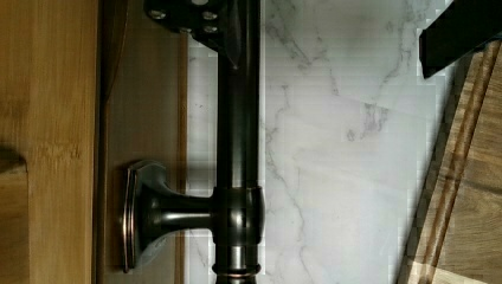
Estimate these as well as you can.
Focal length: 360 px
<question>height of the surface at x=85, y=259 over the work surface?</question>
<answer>0.125 m</answer>
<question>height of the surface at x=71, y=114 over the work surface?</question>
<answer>0.126 m</answer>
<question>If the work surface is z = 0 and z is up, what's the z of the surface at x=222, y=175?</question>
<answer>0.079 m</answer>
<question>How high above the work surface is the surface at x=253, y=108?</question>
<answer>0.078 m</answer>
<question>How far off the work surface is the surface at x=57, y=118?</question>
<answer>0.126 m</answer>
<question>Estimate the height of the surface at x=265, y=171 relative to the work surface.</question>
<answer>0.000 m</answer>
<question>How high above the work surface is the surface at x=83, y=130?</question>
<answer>0.126 m</answer>
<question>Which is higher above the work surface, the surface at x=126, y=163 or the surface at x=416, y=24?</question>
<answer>the surface at x=126, y=163</answer>
